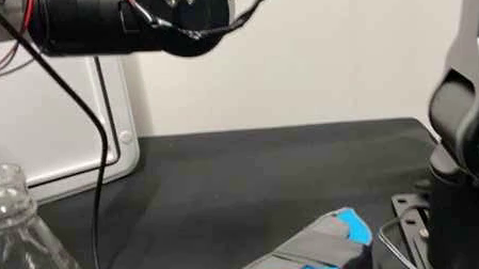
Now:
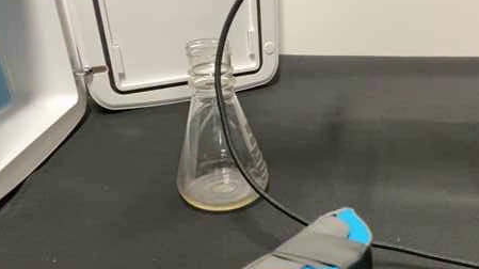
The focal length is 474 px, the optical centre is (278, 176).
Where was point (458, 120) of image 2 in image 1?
[316, 196]
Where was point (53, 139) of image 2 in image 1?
out of view
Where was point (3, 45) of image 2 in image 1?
out of view
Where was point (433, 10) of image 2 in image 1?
[293, 81]
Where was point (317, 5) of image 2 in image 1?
[179, 86]
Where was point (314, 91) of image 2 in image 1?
[178, 176]
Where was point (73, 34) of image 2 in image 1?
out of view
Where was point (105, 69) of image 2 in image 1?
out of view
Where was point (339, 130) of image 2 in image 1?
[197, 223]
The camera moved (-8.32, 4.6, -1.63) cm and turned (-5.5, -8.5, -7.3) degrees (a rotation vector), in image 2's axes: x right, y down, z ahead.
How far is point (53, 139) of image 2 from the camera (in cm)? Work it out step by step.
Match in image 1: out of view, so can't triangulate
Estimated depth ≈ 51.0 cm
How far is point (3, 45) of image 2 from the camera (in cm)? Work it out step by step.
Match in image 1: out of view, so can't triangulate
Estimated depth ≈ 54.9 cm
